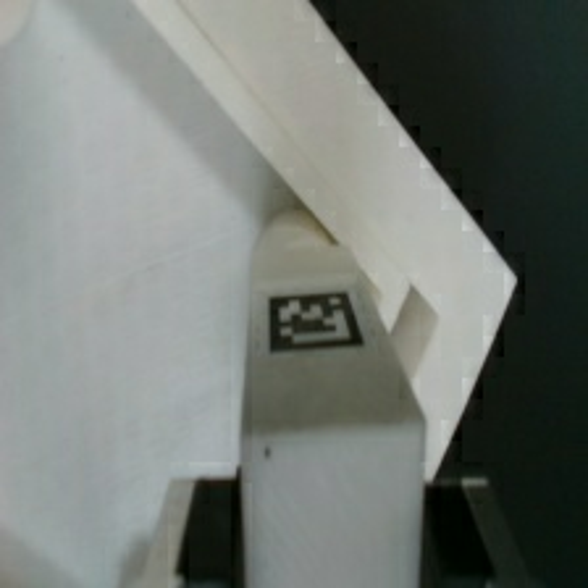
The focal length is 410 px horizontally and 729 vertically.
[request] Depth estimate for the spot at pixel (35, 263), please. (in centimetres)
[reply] 14.6 centimetres
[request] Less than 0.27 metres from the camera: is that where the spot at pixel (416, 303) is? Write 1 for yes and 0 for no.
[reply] 1
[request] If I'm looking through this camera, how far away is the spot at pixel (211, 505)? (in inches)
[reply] 3.1 inches
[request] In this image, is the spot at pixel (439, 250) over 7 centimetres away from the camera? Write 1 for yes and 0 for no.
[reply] 1
